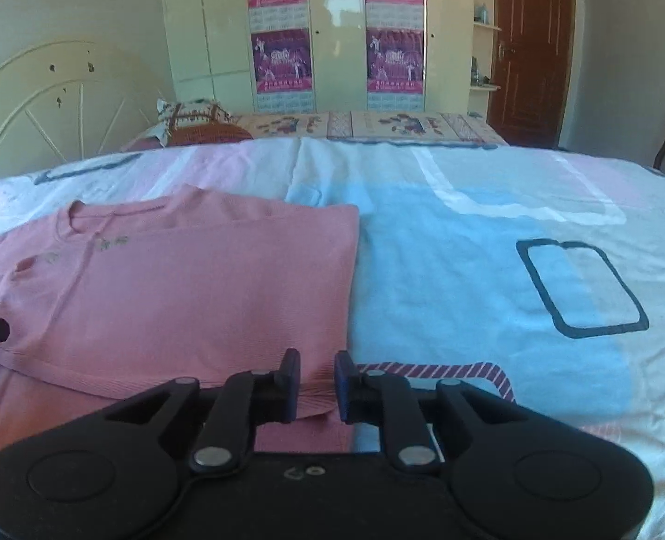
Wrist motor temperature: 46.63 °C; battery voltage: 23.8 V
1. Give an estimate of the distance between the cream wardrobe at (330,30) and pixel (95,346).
~2.302 m
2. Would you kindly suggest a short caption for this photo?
Pink top laid out on a bed
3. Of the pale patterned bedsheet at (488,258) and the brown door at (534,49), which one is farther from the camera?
the brown door
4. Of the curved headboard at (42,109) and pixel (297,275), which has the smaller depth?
pixel (297,275)
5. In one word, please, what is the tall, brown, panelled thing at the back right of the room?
Door
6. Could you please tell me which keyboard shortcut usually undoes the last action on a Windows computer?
Ctrl + Z
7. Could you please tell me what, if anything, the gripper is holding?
The gripper doesn't appear to be holding anything.
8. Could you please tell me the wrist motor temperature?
The wrist motor temperature is 46.63 °C.
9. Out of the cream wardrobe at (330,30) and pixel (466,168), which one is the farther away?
the cream wardrobe at (330,30)
